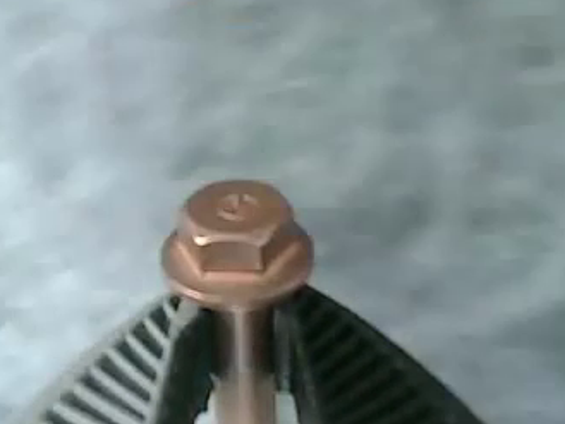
Depth estimate for the copper bolt seen at (239, 246), please. Answer: around 4.3 inches
Tell me the distance between point (378, 208) and the copper bolt seen at (239, 246). Answer: around 1.2 inches
How far off is point (378, 208) from whoever took this picture? Answer: around 5.1 inches
Find the depth of point (110, 266). Answer: around 5.4 inches
